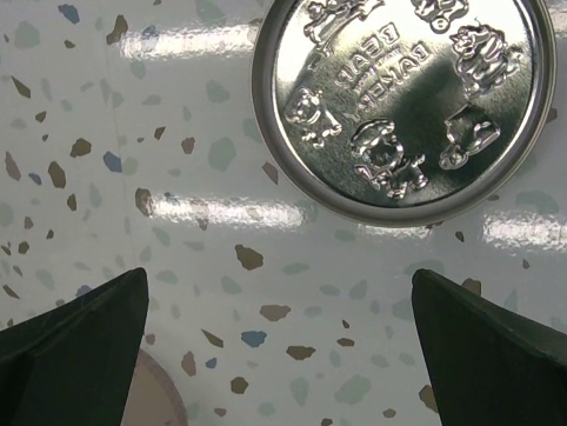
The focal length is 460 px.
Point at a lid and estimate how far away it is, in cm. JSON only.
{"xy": [406, 55], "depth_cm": 21.8}
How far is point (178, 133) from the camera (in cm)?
27.5
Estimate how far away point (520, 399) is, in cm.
8.2
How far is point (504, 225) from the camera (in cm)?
23.0
